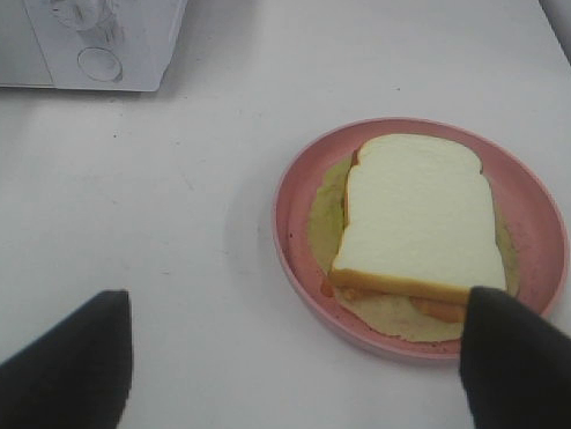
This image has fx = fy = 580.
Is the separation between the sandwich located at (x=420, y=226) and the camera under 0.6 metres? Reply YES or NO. YES.
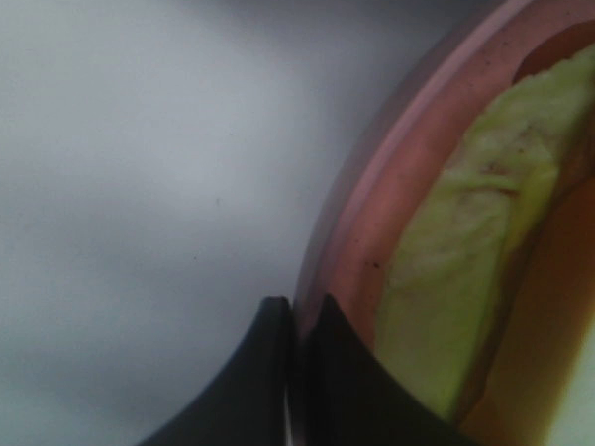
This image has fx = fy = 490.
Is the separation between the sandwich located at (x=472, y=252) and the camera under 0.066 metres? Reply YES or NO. NO.
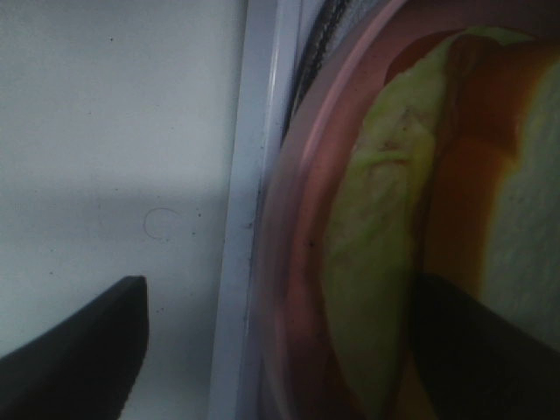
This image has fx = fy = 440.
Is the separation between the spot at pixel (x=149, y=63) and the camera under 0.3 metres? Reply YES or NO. YES.
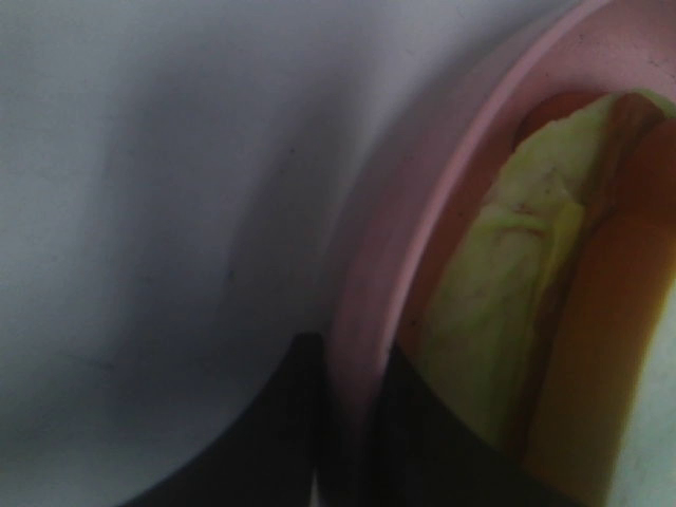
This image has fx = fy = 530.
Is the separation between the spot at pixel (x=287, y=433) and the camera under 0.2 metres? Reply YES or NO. YES.
